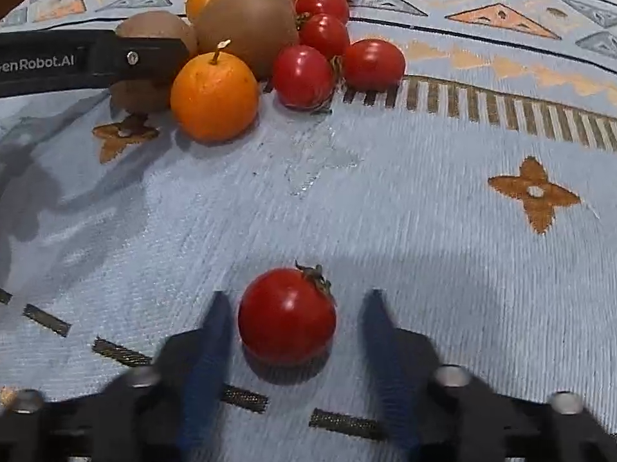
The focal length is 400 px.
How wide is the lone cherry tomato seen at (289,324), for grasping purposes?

28 mm

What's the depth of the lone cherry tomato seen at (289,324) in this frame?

102 mm

